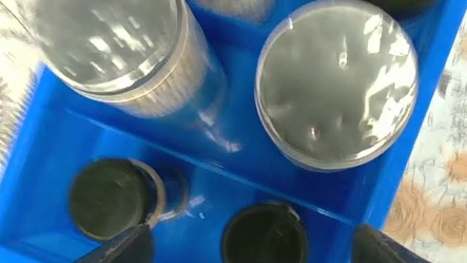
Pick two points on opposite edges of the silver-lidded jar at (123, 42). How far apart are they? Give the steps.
Physical size ≈ 5.5 cm
Opposite edges: (61, 78), (187, 7)
Size in pixels = √((187 − 61)² + (78 − 7)²) = 145 px
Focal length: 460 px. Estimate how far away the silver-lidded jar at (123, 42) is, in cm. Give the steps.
Distance = focal length × physical size / size in pixels = 460 × 5.5 / 145 = 17.4 cm
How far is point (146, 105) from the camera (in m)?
0.20
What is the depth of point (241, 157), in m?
0.32
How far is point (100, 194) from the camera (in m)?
0.21
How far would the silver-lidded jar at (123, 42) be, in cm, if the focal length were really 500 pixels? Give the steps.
Distance = focal length × physical size / size in pixels = 500 × 5.5 / 145 = 19.0 cm
